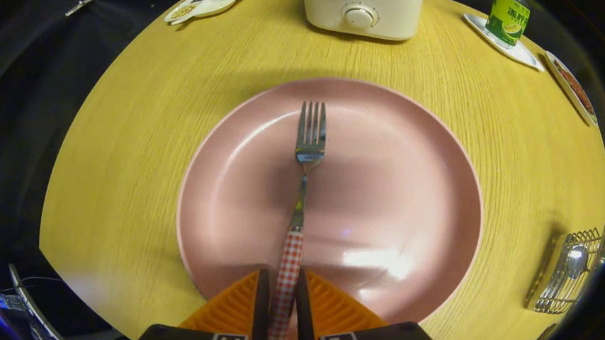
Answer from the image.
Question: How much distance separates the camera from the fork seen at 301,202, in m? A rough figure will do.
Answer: I'd say 0.15 meters.

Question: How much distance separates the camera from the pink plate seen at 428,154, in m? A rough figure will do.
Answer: I'd say 0.15 meters.

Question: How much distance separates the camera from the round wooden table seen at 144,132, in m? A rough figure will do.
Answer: I'd say 0.20 meters.

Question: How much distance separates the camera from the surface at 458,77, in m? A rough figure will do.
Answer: I'd say 0.19 meters.

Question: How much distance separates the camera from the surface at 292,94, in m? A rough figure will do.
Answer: I'd say 0.17 meters.

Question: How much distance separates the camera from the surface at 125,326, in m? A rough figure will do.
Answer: I'd say 0.13 meters.

